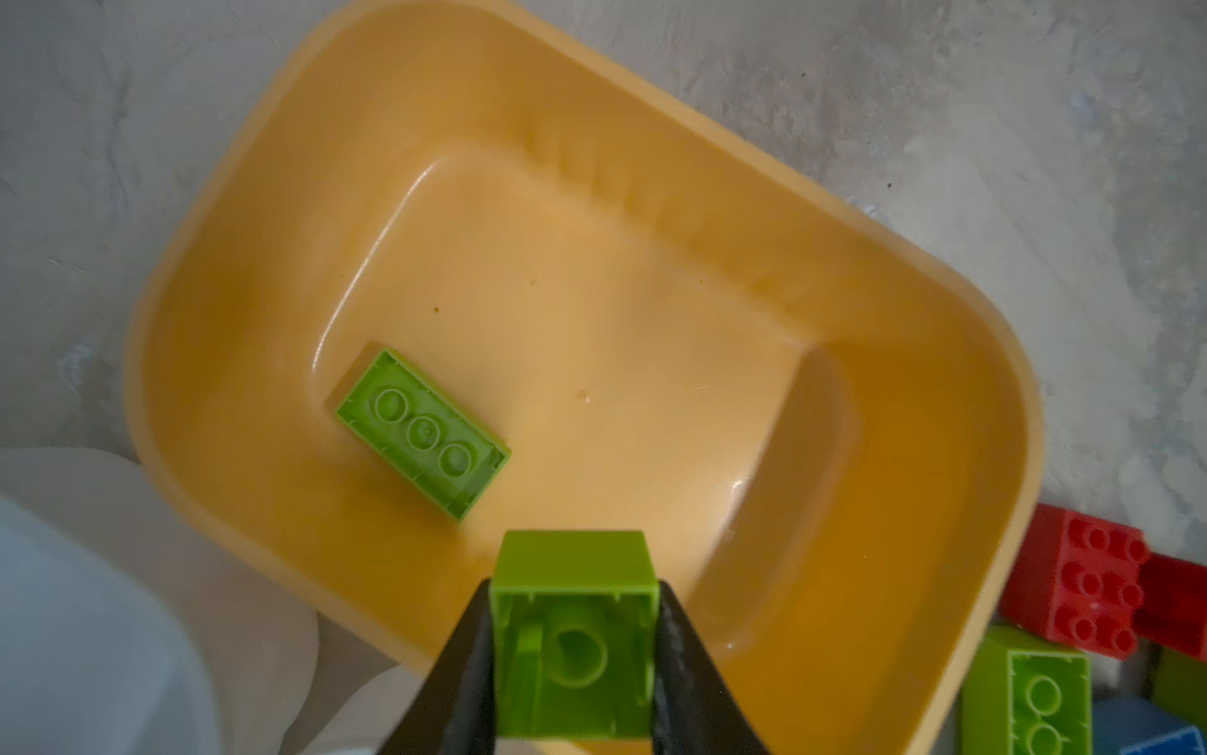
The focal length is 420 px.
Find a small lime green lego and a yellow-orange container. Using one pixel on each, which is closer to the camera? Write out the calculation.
Small lime green lego: at (573, 640), depth ≈ 8.2 cm
Yellow-orange container: at (262, 215), depth ≈ 13.2 cm
Compare the depths: 8.2 < 13.2
Closer to the camera: small lime green lego
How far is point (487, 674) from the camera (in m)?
0.074
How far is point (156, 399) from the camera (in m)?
0.116
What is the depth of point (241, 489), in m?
0.124
